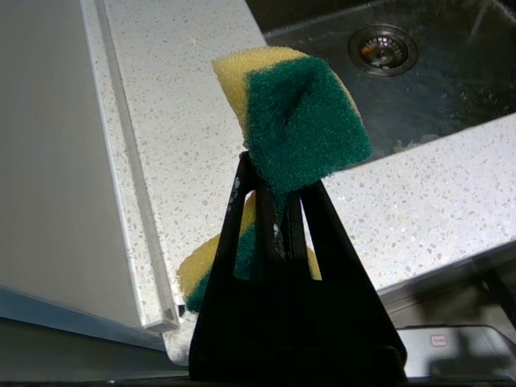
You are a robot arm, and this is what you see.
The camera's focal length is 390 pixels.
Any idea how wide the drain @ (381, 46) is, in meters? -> 0.115 meters
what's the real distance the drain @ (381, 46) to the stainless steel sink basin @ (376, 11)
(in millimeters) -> 79 millimeters
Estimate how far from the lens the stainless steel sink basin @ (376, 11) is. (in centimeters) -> 70.6 centimeters
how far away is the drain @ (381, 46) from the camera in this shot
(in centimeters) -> 67.6 centimeters
